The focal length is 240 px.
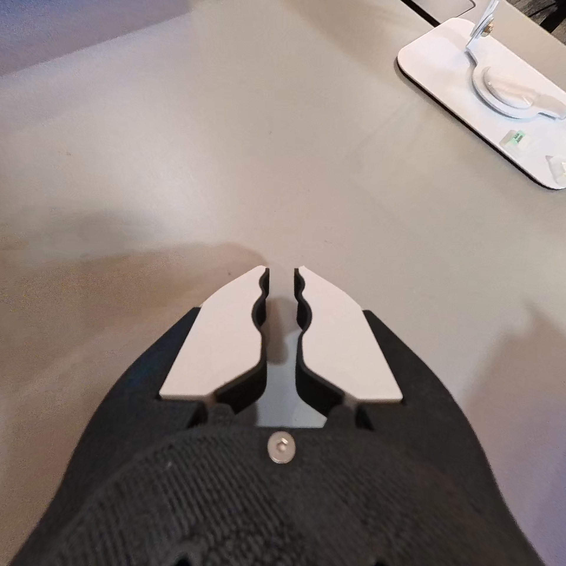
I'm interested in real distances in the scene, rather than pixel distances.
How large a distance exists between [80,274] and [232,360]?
13.1 centimetres

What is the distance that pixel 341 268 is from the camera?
17.5 centimetres

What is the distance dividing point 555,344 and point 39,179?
15.41 inches

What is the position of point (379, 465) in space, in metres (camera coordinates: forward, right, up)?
(0.048, 0.020, -0.037)

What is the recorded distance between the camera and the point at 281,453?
5.4cm

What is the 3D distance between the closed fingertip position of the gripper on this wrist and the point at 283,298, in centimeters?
2.3

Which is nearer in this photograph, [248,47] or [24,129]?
[24,129]

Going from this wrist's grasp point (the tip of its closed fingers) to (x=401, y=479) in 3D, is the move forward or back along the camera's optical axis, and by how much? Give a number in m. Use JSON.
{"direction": "back", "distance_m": 0.100}

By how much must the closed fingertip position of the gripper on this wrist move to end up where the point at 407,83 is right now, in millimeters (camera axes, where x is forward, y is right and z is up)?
(108, 133, 206)

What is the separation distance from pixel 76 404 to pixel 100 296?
58mm

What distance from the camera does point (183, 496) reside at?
0.04 m

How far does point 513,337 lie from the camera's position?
0.18 m

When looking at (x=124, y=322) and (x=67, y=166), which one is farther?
(x=67, y=166)

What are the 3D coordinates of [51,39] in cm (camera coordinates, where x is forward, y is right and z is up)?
(19.2, -18.8, 19.7)

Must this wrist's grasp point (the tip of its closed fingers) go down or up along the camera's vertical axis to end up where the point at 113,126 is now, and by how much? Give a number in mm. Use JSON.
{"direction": "up", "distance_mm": 111}

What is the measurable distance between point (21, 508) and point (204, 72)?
0.31 metres

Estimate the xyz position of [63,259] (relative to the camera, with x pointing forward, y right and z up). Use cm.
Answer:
(14.5, -13.4, 1.4)

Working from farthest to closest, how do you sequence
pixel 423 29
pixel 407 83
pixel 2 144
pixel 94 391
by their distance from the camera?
pixel 423 29
pixel 407 83
pixel 2 144
pixel 94 391

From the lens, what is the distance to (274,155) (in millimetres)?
196

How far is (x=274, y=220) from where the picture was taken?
178mm

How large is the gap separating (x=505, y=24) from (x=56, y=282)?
59.6cm

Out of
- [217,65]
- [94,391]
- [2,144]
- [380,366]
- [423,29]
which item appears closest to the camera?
[380,366]

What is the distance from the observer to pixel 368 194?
0.656 ft

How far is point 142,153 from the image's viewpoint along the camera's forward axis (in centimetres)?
17.5

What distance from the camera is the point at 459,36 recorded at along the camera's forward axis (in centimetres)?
29.0

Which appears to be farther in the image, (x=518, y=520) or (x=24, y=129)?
(x=24, y=129)

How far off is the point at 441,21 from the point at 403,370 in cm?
46.1
